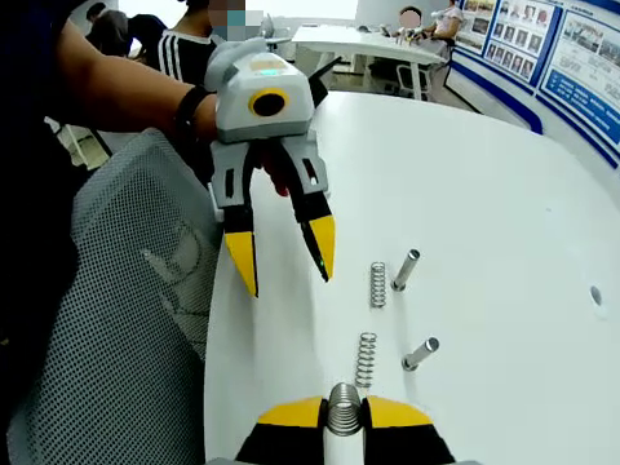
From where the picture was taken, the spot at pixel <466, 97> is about 294.2 centimeters away.
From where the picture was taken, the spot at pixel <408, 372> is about 22.1 centimeters away.
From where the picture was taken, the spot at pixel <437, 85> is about 211.1 centimeters away.
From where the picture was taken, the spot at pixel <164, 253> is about 26.8 centimeters away.
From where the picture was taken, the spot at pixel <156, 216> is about 26.9 centimeters away.
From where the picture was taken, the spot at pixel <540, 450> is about 13.7 centimeters away.
